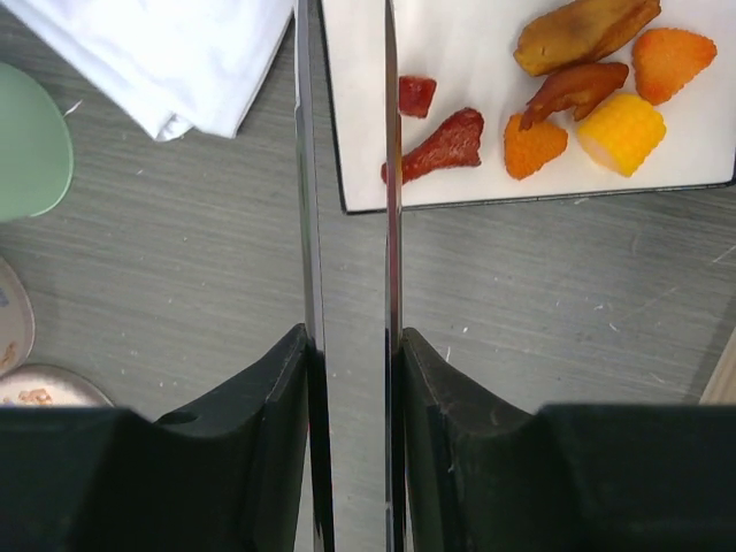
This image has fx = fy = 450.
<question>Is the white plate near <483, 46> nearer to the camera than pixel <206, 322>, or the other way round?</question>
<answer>The white plate near <483, 46>.</answer>
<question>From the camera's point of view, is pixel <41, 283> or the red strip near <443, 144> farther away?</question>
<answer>I'd go with pixel <41, 283>.</answer>
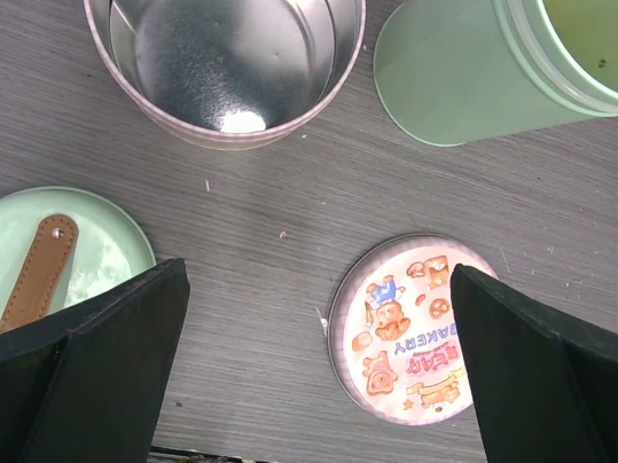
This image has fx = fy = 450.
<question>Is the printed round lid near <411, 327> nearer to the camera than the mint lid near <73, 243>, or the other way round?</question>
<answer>The mint lid.</answer>
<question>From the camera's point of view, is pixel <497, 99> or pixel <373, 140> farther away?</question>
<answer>I'd go with pixel <373, 140>.</answer>
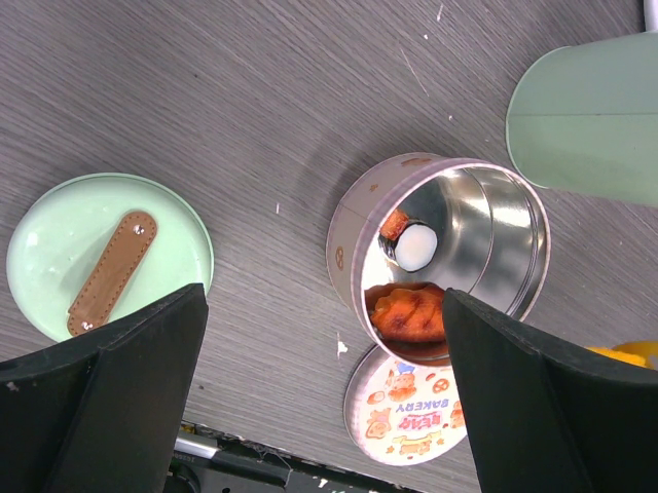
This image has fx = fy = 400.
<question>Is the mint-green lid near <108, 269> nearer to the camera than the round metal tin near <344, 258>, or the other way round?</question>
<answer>The mint-green lid.</answer>
